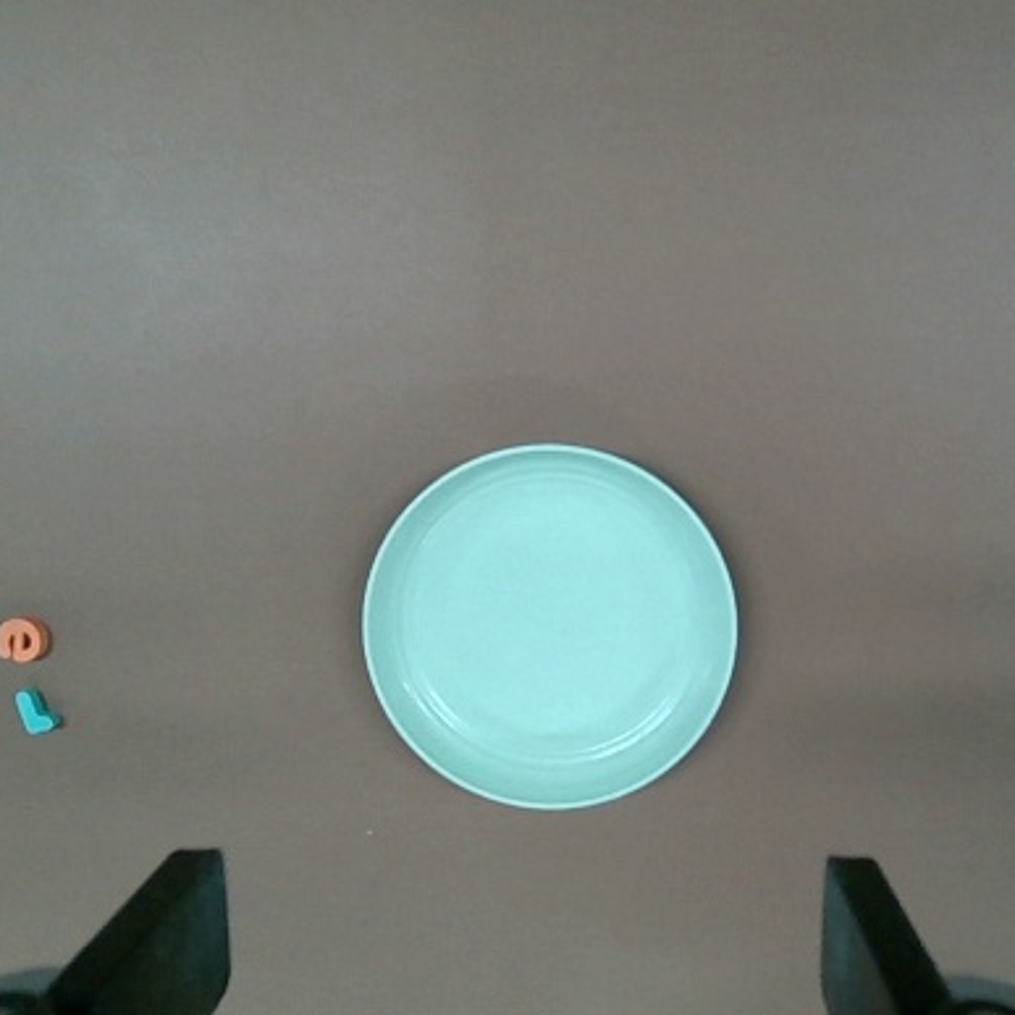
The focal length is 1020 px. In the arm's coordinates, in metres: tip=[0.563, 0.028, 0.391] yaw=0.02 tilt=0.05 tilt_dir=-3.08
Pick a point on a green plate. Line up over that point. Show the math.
Green plate: pixel (552, 596)
Going straight down, the gripper lands at: (607, 536)
Gap right in the image ≈ -0.032 m
Gap up in the image ≈ -0.033 m
Image right, in the arm's axes = (cos(yaw), sin(yaw)) = (cos(0.02), sin(0.02)) = (1.000, 0.020)
Image up, in the arm's axes = (-sin(yaw), cos(yaw)) = (-0.020, 1.000)
Move = gap right × image right + gap up × image up = -0.032 × (1.000, 0.020) + (-0.033) × (-0.020, 1.000) = (-0.031, -0.034) m
Goal = tip + move = (0.563, 0.028) + (-0.031, -0.034) = (0.532, -0.006) m
Distance to move = √((-0.031)² + (-0.034)²) = 0.046 m
Lined up before the move (within 0.02 m)? 0.046 ≥ 0.02, so no
